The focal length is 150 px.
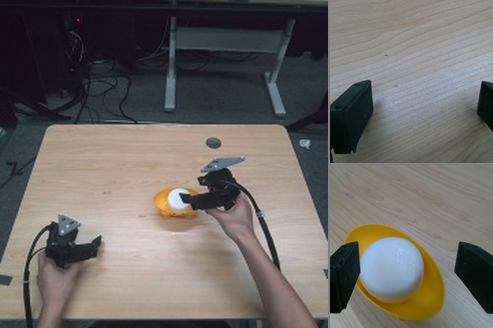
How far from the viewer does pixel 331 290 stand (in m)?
0.066

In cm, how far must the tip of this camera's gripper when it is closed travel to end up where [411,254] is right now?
3.2

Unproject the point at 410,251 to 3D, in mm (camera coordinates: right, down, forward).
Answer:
(-1, 5, 146)

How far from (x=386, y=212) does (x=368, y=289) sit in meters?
0.165

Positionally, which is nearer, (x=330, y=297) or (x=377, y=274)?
(x=330, y=297)

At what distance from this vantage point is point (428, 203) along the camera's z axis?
0.274 meters

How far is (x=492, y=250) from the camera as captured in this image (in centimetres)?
22.2

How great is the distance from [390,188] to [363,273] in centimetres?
21.8

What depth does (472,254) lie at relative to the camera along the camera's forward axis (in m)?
0.090

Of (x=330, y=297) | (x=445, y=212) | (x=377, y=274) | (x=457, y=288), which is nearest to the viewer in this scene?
(x=330, y=297)

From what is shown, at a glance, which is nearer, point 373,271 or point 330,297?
point 330,297

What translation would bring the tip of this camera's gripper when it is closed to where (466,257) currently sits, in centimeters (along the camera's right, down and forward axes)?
(3.7, -0.2, -1.8)

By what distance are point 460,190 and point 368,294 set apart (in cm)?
25.7

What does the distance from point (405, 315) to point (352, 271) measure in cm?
7.2

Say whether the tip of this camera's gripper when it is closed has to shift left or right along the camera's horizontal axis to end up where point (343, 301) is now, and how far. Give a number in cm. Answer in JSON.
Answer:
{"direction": "left", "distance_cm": 3.0}

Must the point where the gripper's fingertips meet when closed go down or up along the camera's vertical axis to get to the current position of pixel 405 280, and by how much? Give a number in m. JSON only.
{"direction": "down", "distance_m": 0.021}

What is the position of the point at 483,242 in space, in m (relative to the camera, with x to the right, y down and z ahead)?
(0.105, -0.005, 0.229)

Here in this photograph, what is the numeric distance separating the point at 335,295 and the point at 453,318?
0.147 meters

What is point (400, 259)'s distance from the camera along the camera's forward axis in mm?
141

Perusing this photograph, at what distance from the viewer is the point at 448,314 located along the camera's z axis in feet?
0.573

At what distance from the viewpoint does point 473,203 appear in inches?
10.72

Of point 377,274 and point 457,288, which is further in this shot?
point 457,288

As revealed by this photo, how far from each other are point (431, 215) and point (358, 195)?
0.153 meters

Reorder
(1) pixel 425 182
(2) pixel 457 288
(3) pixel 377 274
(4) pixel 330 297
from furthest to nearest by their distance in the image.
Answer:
(1) pixel 425 182 > (2) pixel 457 288 > (3) pixel 377 274 > (4) pixel 330 297

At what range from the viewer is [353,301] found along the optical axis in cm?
17.9

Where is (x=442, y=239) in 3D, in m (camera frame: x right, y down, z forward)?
(0.046, -0.011, 0.231)

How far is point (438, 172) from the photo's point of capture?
32.6 centimetres
